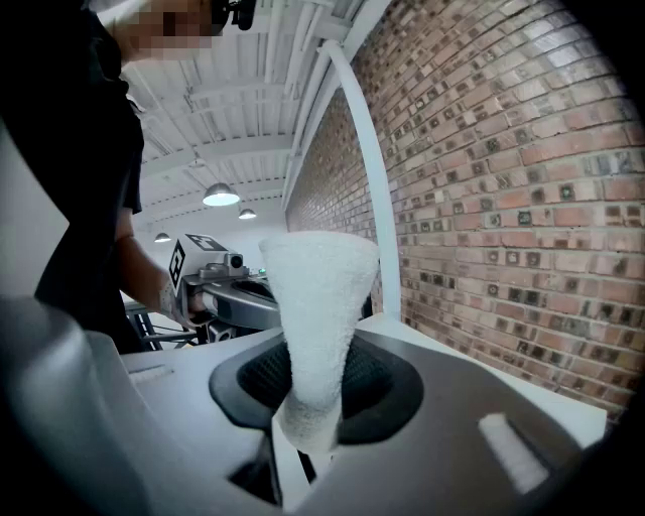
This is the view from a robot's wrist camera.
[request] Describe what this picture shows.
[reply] A gripper holds a soft white item above a white surface, with a person in dark clothes using a second device nearby in a room with a white ceiling.
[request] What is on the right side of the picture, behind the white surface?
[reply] It is a brick wall.
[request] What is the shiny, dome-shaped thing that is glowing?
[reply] A hanging ceiling lamp
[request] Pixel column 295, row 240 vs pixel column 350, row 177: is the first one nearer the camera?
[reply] yep
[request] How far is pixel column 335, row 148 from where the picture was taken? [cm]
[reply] 118.5 centimetres
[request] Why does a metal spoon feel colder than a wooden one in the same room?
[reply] Metal conducts heat away from your hand faster than wood does.
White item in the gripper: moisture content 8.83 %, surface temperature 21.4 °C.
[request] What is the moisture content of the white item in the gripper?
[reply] 8.83 %
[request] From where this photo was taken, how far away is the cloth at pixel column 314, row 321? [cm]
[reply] 7.6 centimetres
